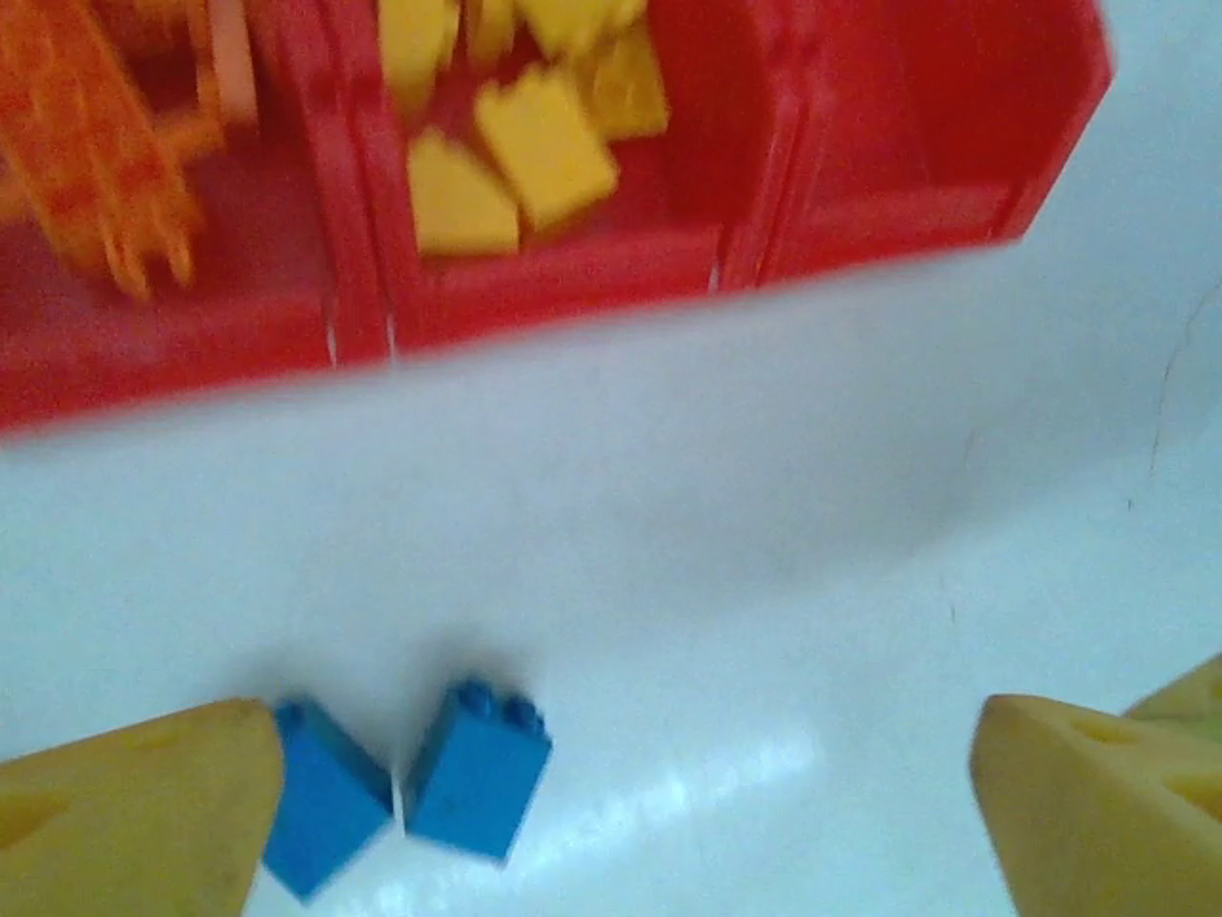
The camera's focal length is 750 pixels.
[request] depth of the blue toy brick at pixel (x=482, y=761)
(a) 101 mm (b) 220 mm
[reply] b
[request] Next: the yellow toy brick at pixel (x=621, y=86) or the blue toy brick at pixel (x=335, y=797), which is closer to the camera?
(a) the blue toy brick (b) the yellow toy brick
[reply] a
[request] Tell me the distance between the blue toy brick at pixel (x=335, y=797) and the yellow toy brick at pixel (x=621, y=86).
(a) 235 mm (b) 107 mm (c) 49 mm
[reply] a
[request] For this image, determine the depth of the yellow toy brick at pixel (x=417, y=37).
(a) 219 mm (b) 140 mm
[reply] a
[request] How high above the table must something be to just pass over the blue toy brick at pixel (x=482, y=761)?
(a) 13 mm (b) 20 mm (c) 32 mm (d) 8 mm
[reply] c
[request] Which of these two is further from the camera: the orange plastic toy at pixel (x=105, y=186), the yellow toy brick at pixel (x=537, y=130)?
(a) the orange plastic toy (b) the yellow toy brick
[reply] b
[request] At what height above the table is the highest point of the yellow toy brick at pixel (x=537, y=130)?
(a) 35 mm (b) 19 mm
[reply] a
